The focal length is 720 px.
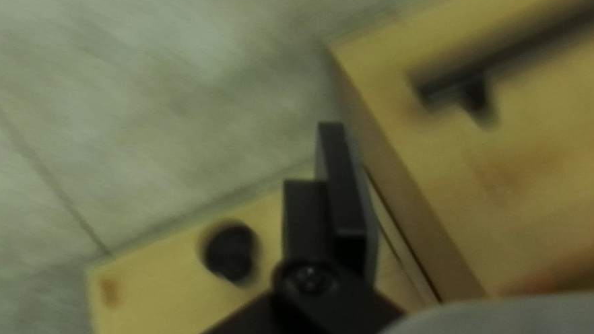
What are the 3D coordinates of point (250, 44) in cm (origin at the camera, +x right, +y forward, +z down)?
(-2.3, 34.2, -5.9)

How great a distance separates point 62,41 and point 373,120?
0.140 meters

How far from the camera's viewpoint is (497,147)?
11.22 inches

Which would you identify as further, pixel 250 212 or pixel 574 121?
pixel 250 212

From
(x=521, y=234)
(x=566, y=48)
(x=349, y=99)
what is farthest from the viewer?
(x=349, y=99)

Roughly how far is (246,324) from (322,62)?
27.1cm

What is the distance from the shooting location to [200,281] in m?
0.381

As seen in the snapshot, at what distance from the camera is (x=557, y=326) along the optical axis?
0.081 metres

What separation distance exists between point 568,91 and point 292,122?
0.477ft

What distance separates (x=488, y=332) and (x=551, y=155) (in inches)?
8.32

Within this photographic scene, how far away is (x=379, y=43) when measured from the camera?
334 mm

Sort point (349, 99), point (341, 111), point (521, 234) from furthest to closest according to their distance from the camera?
1. point (341, 111)
2. point (349, 99)
3. point (521, 234)

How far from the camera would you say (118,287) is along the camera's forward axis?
392 mm

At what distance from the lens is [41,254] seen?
39.5cm

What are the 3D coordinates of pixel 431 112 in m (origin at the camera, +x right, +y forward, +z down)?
(0.055, 0.302, -0.023)

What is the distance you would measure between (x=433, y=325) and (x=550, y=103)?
0.753 ft

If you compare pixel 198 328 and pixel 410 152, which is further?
pixel 198 328

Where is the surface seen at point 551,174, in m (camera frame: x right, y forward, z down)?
(0.093, 0.272, 0.002)

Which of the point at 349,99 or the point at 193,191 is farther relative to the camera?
the point at 193,191

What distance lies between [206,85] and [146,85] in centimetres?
3.0

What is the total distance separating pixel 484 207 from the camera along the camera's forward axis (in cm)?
27.1

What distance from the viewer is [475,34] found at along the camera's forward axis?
12.64 inches

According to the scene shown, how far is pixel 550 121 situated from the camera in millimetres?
286
